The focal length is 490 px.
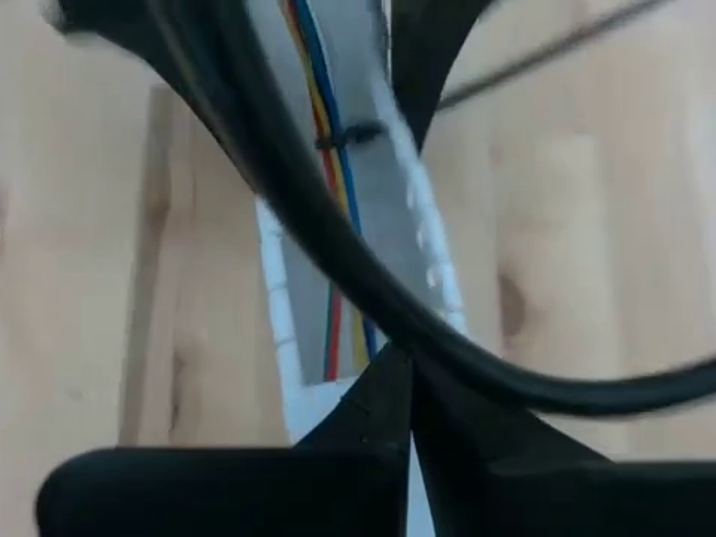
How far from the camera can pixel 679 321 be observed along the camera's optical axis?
7.22 inches

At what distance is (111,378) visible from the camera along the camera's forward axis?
6.33 inches

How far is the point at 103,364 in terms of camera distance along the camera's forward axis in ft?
0.53

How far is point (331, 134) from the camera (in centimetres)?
14.4

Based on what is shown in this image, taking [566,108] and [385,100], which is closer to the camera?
[385,100]

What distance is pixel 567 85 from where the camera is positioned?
204 millimetres

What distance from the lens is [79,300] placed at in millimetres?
168

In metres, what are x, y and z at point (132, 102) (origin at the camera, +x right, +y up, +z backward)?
(-0.088, 0.065, -0.189)

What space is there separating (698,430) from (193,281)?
19.1 centimetres

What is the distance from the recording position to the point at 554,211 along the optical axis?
0.19 metres

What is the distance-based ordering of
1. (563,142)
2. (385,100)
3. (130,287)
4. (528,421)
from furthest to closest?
(563,142) → (130,287) → (385,100) → (528,421)

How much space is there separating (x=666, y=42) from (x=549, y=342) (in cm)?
14.9

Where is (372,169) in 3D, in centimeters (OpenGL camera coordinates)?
(0.4, 2.9, -14.4)

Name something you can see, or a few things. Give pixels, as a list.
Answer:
- black lead (328, 255)

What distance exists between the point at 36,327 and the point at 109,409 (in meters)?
0.04

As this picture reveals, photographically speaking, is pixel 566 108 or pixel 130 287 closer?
pixel 130 287

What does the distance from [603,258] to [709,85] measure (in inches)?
3.88

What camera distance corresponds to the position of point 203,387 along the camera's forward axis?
0.16 m
